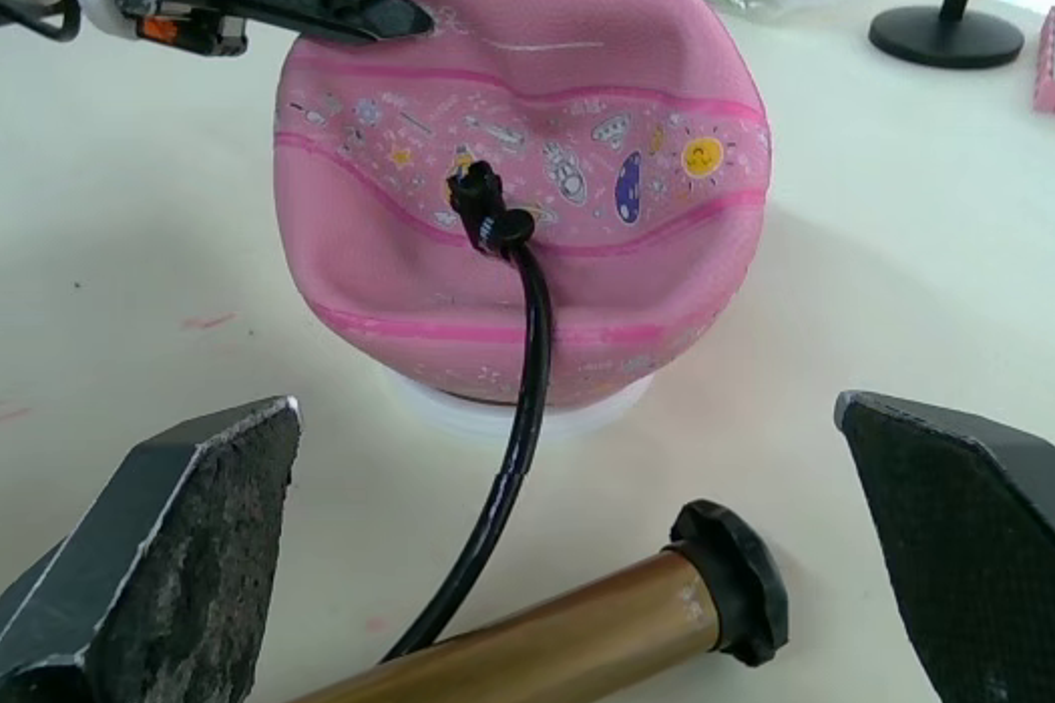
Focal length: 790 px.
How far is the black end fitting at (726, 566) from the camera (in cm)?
20.5
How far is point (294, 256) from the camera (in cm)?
26.8
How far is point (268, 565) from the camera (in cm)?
9.1
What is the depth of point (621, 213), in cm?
26.9
